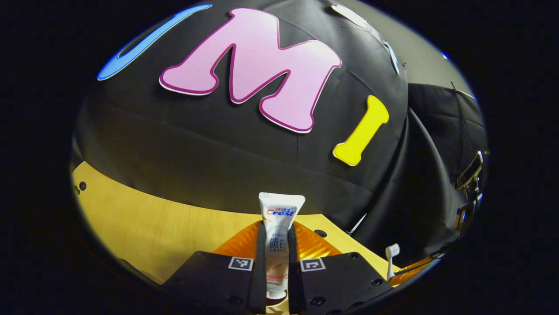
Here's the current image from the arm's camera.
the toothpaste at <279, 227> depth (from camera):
12.2 cm.
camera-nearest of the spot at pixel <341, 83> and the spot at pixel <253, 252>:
The spot at pixel <253, 252>.
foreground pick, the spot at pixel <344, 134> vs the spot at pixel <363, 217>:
The spot at pixel <344, 134>.
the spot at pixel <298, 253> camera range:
7.6 cm.
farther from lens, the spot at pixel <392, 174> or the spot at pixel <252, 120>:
The spot at pixel <392, 174>.
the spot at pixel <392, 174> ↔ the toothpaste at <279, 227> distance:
79.5 cm.
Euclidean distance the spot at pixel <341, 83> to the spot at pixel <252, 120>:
27.4 cm.
